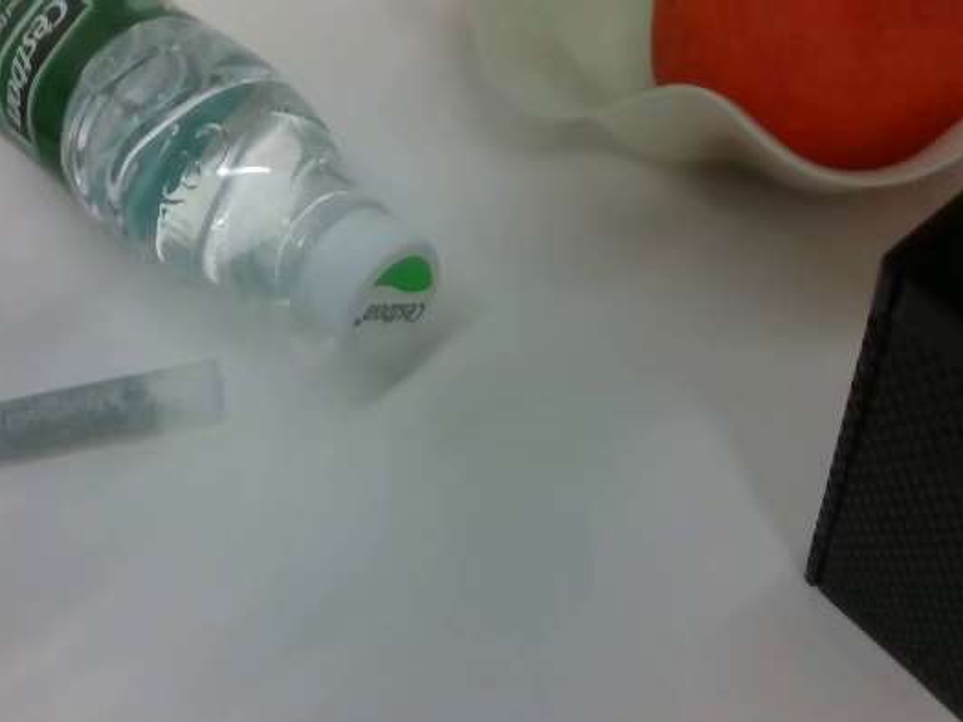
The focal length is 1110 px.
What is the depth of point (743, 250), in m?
0.283
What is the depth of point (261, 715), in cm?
24.8
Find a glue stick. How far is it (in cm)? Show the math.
Location: (30, 424)
Opposite edges: (12, 397), (25, 460)
Apparent size = sqrt((25 - 12)**2 + (460 - 397)**2) = 64 px
Real size ~ 1.8 cm
Depth = focal length * real size / apparent size = 1110 * 1.8 / 64 = 31.2 cm
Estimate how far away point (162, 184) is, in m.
0.277
